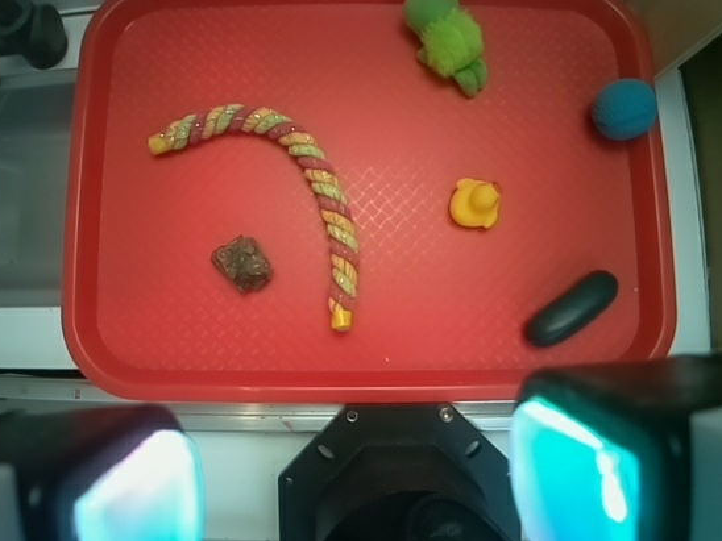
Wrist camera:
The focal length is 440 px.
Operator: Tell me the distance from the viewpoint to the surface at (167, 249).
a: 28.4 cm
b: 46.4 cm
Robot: a
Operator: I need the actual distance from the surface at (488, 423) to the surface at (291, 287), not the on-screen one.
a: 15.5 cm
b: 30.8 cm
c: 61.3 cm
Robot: a
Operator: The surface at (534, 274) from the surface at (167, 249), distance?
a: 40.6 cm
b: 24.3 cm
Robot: b
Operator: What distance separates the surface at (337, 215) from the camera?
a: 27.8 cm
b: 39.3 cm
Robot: a
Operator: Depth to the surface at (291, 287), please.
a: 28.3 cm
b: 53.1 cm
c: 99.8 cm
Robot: a
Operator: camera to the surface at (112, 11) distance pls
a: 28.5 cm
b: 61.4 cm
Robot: a
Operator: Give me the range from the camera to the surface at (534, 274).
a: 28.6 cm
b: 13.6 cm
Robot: a
